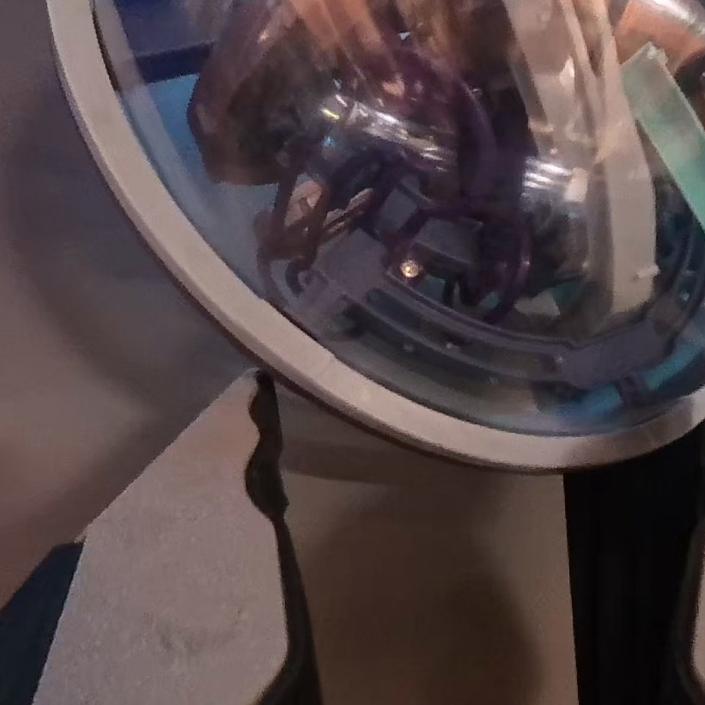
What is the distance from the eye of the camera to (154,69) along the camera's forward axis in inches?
4.59

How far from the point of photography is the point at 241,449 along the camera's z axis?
4.29 inches

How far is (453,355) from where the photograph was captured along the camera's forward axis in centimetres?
11.1

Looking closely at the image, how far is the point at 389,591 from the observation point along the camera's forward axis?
16.8cm

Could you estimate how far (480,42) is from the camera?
0.102 m

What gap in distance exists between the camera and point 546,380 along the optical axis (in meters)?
0.111

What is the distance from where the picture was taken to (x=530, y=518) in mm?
185

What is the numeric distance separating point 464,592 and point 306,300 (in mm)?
97

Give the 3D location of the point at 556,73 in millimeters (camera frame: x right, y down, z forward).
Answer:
(30, -39, 99)

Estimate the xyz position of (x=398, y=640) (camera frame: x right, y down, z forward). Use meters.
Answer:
(0.012, 0.070, 0.161)

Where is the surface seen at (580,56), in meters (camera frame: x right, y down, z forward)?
(0.033, -0.041, 0.099)

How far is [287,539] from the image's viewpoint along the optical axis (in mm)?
91

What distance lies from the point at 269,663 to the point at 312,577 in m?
0.100

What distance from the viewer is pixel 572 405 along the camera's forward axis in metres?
0.113
